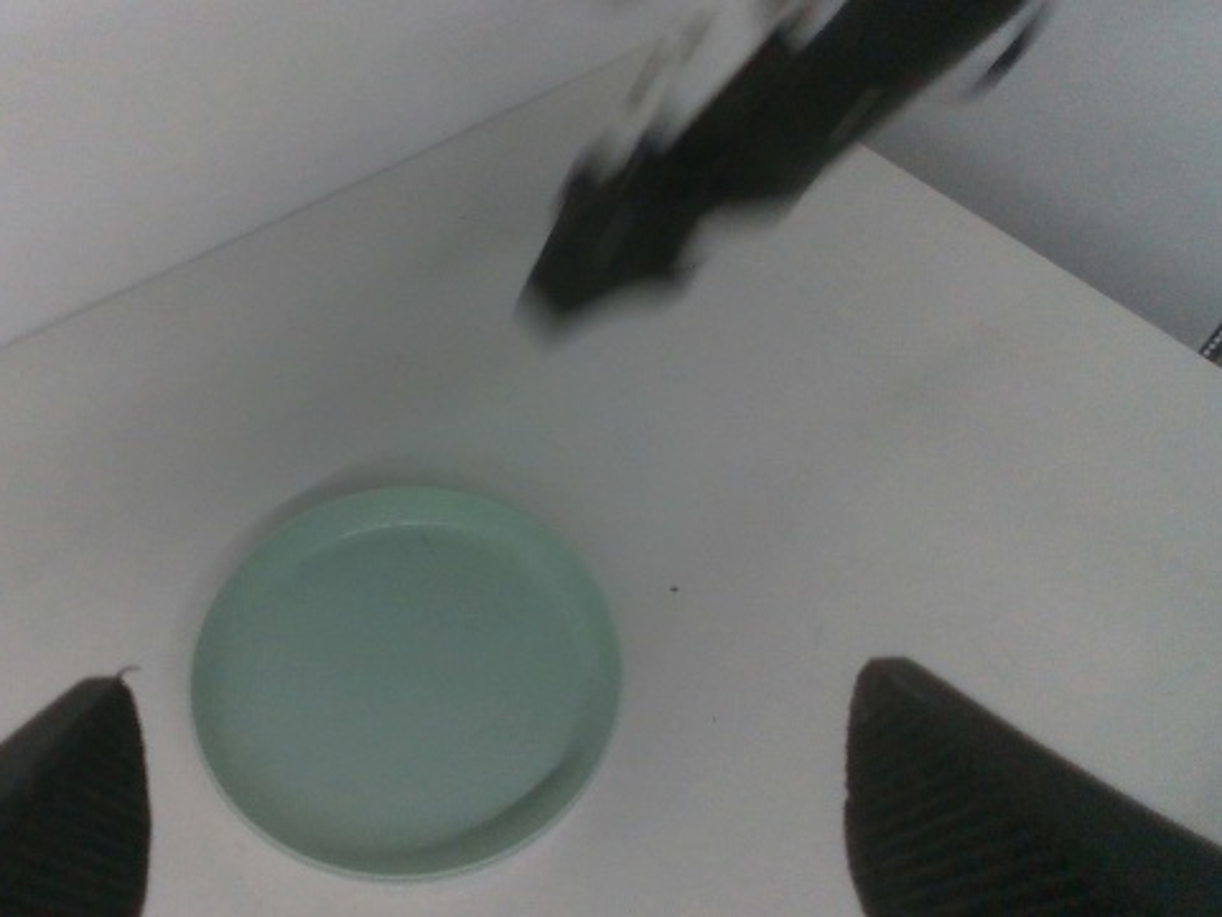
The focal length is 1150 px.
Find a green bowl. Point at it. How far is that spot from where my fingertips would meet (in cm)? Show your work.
Where the fingertips would meet: at (495, 759), depth ≈ 11.9 cm
Green bowl: at (411, 673), depth ≈ 54.0 cm
Ahead = object depth - fingertip depth = 54.0 - 11.9 = 42.1 cm
Right of the fingertips ≈ -2.6 cm
Down from the fingertips ≈ 6.9 cm
Total distance = sqrt(ahead^2 + right^2 + down^2) = sqrt(42.1^2 + (-2.6)^2 + 6.9^2) = 42.7 cm
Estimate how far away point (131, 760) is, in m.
0.115
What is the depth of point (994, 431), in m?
0.649
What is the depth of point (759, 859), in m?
0.491
